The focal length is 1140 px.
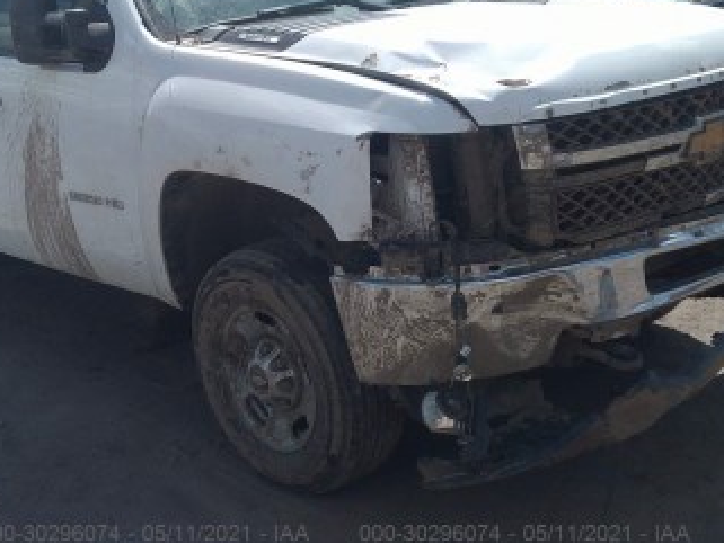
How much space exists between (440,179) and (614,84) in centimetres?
61

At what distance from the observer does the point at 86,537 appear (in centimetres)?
399

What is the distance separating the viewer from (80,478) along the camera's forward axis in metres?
4.42

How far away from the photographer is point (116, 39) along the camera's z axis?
4.25m

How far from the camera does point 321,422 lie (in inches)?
149

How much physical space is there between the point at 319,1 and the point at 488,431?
1.96m

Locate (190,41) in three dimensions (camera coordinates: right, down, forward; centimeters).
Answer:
(-62, -84, 413)

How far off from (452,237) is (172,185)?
1220 millimetres

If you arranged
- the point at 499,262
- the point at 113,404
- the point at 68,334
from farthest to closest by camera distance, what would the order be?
the point at 68,334 → the point at 113,404 → the point at 499,262

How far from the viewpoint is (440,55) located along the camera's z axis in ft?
11.6

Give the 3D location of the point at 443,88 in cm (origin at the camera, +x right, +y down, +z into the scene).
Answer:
(24, -53, 332)

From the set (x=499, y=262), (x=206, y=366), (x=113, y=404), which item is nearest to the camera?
(x=499, y=262)

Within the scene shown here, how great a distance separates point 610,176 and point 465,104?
526mm

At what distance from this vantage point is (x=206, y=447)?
4589 millimetres

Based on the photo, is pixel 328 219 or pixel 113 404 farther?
pixel 113 404

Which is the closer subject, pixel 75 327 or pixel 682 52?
pixel 682 52

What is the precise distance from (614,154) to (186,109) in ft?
4.80

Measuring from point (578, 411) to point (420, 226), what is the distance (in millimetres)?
1324

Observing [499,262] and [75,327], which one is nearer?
[499,262]

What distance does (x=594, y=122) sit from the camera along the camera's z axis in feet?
11.2

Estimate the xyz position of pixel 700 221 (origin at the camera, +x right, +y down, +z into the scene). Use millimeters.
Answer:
(1119, -165, 3789)

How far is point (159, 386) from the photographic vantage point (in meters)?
5.23

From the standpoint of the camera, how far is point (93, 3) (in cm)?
437
